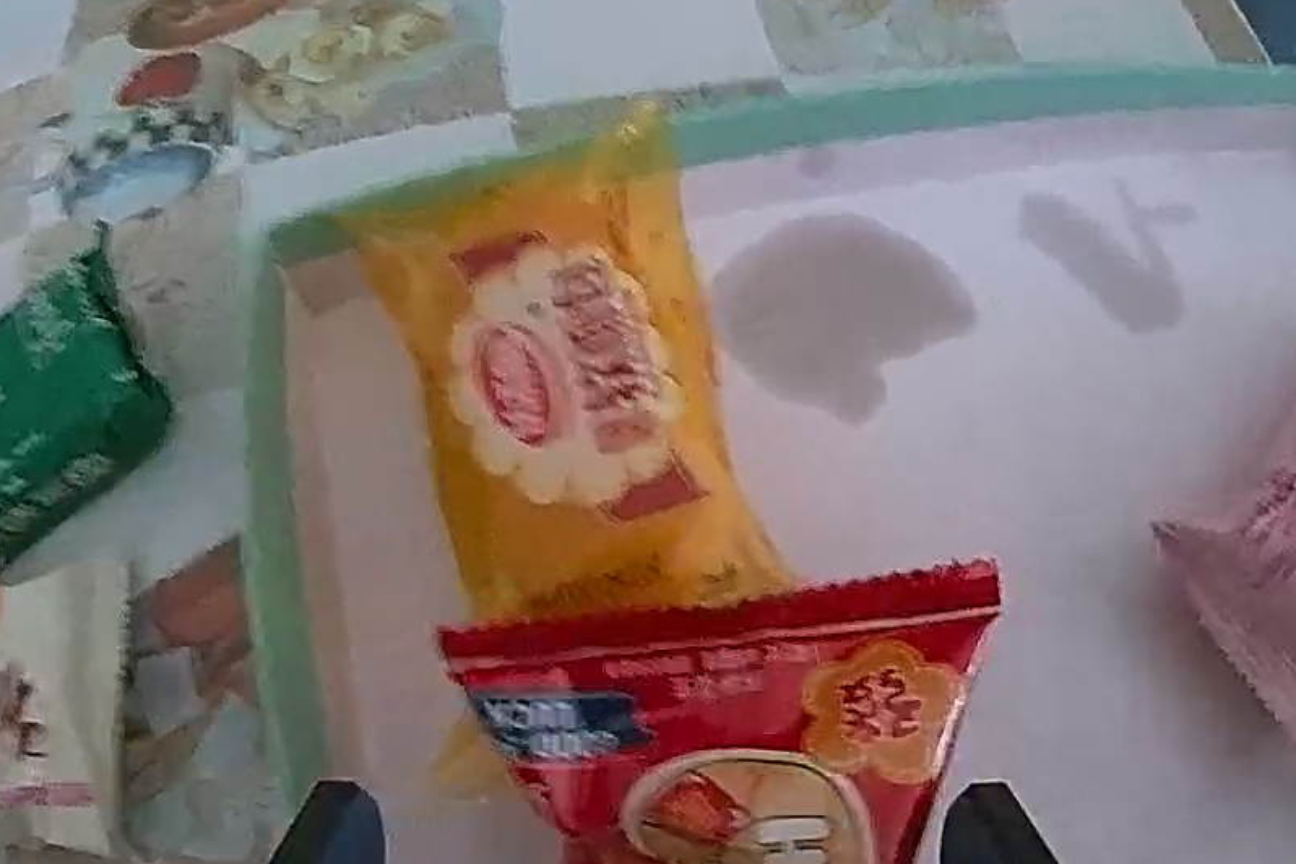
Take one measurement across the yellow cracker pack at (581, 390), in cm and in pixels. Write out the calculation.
Physical size ≈ 4.7 cm
Edge pixels: (429, 440), (713, 347)
Apparent size = sqrt((713 - 429)^2 + (440 - 347)^2) = 299 px
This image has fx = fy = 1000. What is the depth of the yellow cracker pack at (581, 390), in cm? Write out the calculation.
Depth = focal length * physical size / apparent size = 1000 * 4.7 / 299 = 15.7 cm
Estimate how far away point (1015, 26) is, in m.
0.230
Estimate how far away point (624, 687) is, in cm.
12.7
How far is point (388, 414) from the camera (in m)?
0.196
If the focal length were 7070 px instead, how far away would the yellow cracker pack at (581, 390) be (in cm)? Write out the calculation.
Depth = focal length * physical size / apparent size = 7070 * 4.7 / 299 = 111.1 cm
